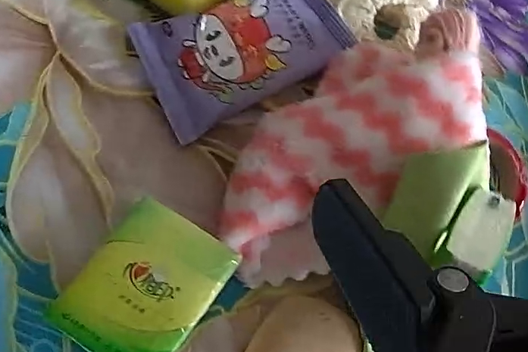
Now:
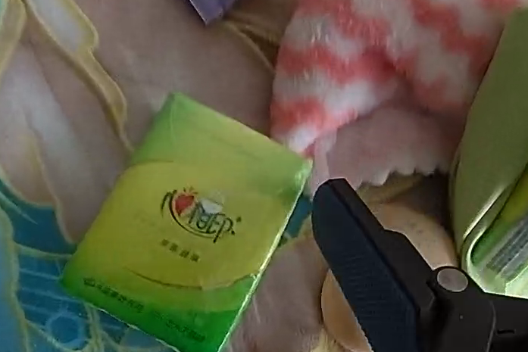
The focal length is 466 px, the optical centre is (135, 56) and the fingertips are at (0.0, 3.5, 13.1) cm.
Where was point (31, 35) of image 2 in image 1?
[50, 137]
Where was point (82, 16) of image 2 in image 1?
[91, 128]
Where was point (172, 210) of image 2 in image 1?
[131, 275]
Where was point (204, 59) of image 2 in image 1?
[177, 171]
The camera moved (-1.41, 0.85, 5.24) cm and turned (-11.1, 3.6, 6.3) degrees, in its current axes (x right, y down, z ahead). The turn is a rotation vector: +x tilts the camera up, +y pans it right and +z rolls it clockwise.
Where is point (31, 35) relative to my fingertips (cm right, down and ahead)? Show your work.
In image 1: (50, 137)
Lens distortion: too large to triangulate
Depth by eye ≈ 15.7 cm
Right of the camera = (x - centre x) * depth / focal length = (31 - 135) * 15.7 / 466 = -3.5 cm
Down from the camera = (y - centre y) * depth / focal length = (35 - 56) * 15.7 / 466 = -0.7 cm
From the fingertips = (right, down, depth) - fingertips = (-3.5, -0.7, 15.7) - (0.0, 3.5, 13.1) = (-3.5, -4.2, 2.6) cm
Between the fingers? no
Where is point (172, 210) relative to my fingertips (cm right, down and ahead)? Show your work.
In image 1: (131, 275)
Lens distortion: large, but it has little effect on this depth
Without the rotation = (131, 275) rotated by (11.1, -3.6, -6.3) degrees = (121, 174)
Parallax in x = 121 - 172 = -51 px
Pixels from centre = 121 - 135 = -14 px
Depth = (focal length * move right - pixels from centre * move ahead) / parallax = (466 * (-1.41) - (-14) * 5.24) / (-51) = (-657.06 - (-73.36)) / (-51) = -583.7 / (-51) = 11.4 cm
Right of the camera = (x - centre x) * depth / focal length = (172 - 135) * 11.4 / 466 = 0.9 cm
Down from the camera = (y - centre y) * depth / focal length = (210 - 56) * 11.4 / 466 = 3.8 cm
From the fingertips = (right, down, depth) - fingertips = (0.9, 3.8, 11.4) - (0.0, 3.5, 13.1) = (0.9, 0.3, -1.7) cm
Between the fingers? yes
